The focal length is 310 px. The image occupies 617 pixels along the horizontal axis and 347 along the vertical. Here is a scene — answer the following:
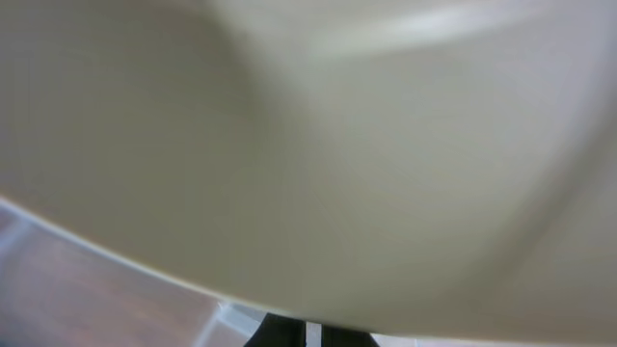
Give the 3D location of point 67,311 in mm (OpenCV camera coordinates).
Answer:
(-166, 97, 216)

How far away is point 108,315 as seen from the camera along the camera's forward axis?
0.208 metres

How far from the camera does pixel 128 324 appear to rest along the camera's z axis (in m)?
0.209

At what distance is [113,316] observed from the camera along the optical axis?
0.681ft

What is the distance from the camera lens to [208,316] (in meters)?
0.187

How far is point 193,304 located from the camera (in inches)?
7.25

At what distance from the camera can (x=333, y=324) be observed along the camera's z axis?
6.2cm

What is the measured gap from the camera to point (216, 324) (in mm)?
189

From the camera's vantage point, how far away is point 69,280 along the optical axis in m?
0.198

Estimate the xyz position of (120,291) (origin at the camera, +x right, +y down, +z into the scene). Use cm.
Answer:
(-11.5, 7.4, 19.3)

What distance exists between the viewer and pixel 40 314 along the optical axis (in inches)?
8.76
